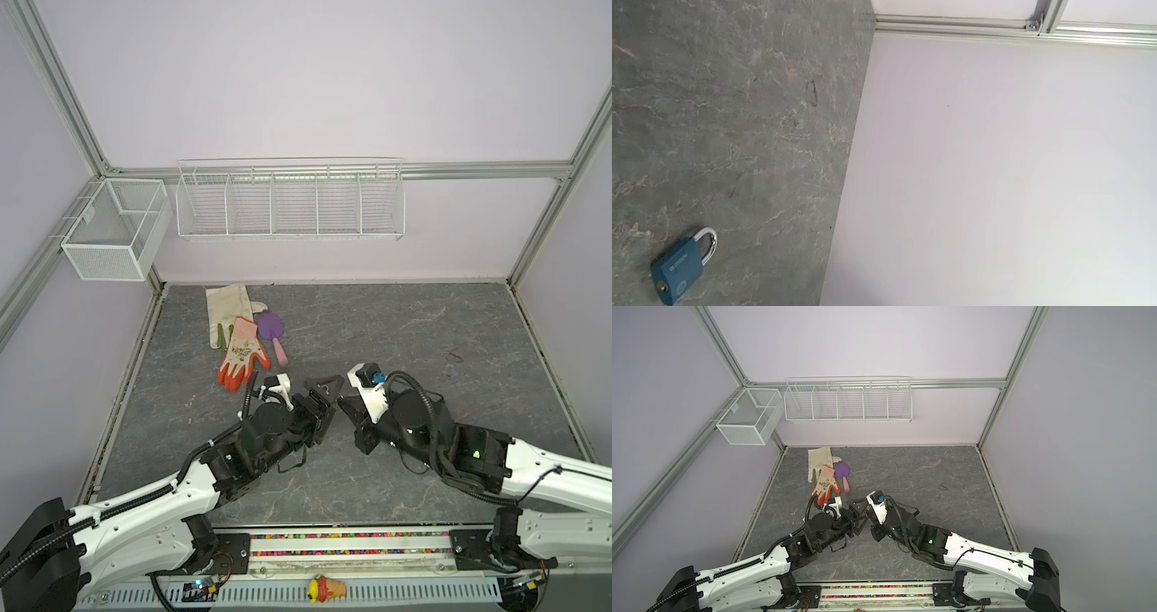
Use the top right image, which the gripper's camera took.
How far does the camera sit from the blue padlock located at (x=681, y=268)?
Approximately 284 mm

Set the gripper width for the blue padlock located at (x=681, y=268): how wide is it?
Approximately 37 mm

